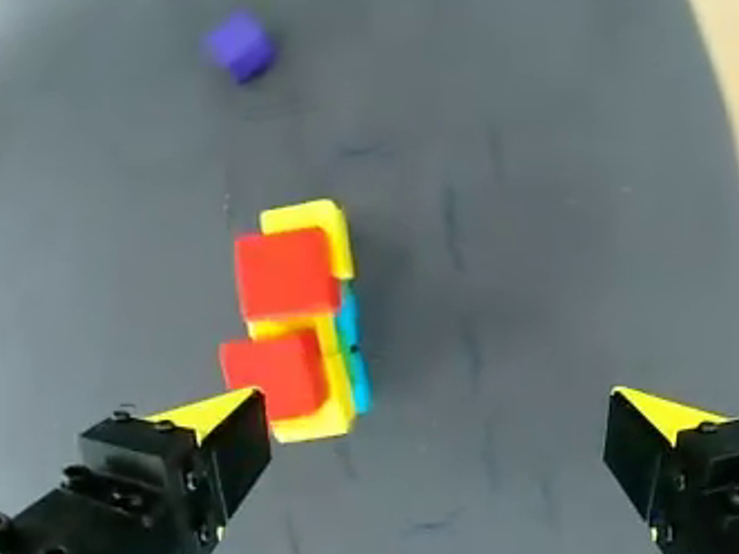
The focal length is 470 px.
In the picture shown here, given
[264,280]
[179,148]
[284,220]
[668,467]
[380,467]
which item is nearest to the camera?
[668,467]

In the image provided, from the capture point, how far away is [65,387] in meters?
0.29

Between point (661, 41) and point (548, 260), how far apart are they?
187 mm

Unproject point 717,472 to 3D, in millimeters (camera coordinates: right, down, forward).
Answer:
(54, 34, 56)

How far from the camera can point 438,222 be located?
26.9 centimetres

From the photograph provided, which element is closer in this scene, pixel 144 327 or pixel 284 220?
pixel 284 220

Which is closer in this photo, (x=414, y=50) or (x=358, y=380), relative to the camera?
(x=358, y=380)

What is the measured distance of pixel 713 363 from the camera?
24.6cm

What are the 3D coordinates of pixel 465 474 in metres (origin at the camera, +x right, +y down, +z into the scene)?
(0.053, 0.120, 0.262)

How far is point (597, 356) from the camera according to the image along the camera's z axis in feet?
0.84

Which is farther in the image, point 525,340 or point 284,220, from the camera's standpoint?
point 525,340

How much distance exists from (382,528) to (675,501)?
0.777 feet

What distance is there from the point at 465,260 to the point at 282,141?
0.435 ft

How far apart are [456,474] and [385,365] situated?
0.08 metres

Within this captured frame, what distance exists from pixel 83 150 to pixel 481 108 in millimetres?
286

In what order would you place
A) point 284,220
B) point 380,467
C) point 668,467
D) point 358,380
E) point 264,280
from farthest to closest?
point 380,467 > point 358,380 > point 284,220 > point 264,280 > point 668,467

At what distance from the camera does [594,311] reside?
0.846 feet

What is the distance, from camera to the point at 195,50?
291mm

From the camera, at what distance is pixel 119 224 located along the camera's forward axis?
0.953ft

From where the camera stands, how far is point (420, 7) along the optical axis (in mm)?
276

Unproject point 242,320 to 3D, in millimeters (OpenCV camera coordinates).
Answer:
(-77, 27, 278)

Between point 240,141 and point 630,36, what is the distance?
0.28 m

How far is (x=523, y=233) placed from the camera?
264 mm
